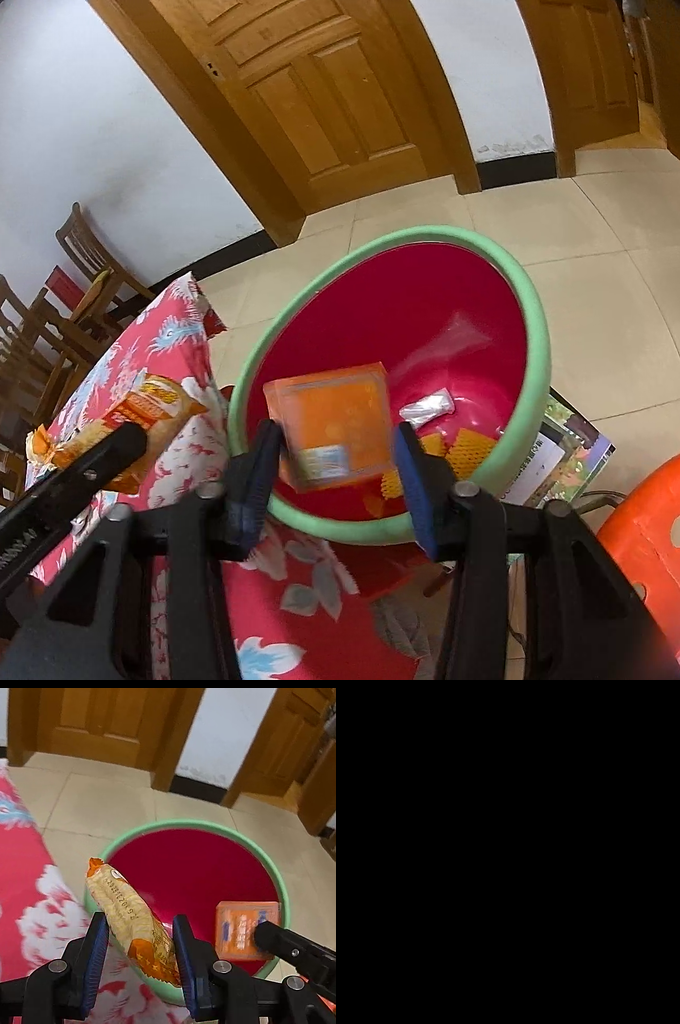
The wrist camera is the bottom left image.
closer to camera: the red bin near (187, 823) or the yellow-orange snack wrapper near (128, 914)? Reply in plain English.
That would be the yellow-orange snack wrapper.
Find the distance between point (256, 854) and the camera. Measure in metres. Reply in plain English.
0.331 meters from the camera.
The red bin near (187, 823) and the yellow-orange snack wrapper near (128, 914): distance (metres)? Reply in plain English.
Estimated: 0.251 meters.
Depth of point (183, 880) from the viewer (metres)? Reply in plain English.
The depth is 0.417 meters.
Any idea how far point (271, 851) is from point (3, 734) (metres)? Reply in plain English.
About 1.723 meters.
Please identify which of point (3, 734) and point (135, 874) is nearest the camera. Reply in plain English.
Point (135, 874), it seems.
